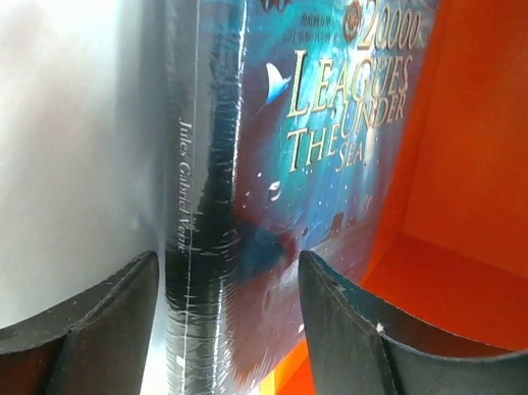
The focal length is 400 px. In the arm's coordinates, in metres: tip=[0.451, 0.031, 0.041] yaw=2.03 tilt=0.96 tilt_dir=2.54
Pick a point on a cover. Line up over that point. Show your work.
Cover: pixel (295, 53)
Spot straight below the gripper: (227, 259)
Error right in the picture ≈ 0.016 m
Error up in the picture ≈ 0.073 m
Picture right, in the arm's axes = (cos(yaw), sin(yaw)) = (cos(2.03), sin(2.03)) = (-0.443, 0.896)
Picture up, in the arm's axes = (-sin(yaw), cos(yaw)) = (-0.896, -0.443)
Move = error right × picture right + error up × picture up = 0.016 × (-0.443, 0.896) + 0.073 × (-0.896, -0.443) = (-0.072, -0.018) m
Target = tip + move = (0.451, 0.031) + (-0.072, -0.018) = (0.379, 0.013) m
Length of the move = √((-0.072)² + (-0.018)²) = 0.074 m
Lined up to begin with (within 0.02 m)? 0.074 ≥ 0.02, so no
